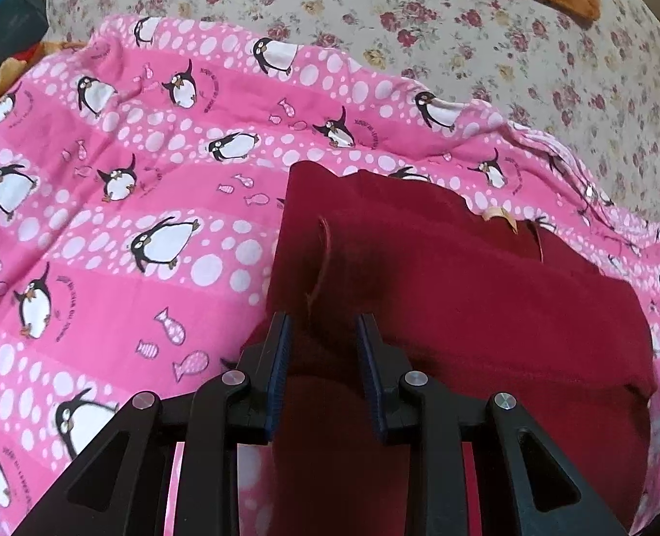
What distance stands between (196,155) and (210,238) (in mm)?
127

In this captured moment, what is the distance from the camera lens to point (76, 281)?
15.8 centimetres

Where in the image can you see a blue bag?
(0,16)

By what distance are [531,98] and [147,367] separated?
1.581 feet

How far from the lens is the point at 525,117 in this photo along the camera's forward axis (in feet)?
0.966

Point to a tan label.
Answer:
[501,213]

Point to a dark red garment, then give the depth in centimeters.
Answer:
[447,284], 16.6 centimeters

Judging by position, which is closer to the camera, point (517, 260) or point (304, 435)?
point (304, 435)

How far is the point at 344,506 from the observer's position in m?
0.103

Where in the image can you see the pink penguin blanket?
(107, 236)

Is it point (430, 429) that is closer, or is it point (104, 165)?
point (430, 429)

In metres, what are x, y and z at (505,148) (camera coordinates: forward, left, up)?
(0.293, -0.211, 0.139)

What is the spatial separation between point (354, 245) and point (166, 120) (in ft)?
0.841

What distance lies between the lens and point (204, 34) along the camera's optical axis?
243 millimetres

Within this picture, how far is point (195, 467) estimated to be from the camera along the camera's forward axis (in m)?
0.049

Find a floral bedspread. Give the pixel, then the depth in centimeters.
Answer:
(471, 32), 25.2 centimeters

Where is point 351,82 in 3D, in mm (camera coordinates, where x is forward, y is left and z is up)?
(268, -24, 192)

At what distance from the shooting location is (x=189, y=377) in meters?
0.138

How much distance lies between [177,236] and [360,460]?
17.7cm

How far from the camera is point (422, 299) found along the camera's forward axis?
0.155 meters

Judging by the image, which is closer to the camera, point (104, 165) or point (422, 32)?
point (104, 165)

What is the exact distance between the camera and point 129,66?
0.794 feet
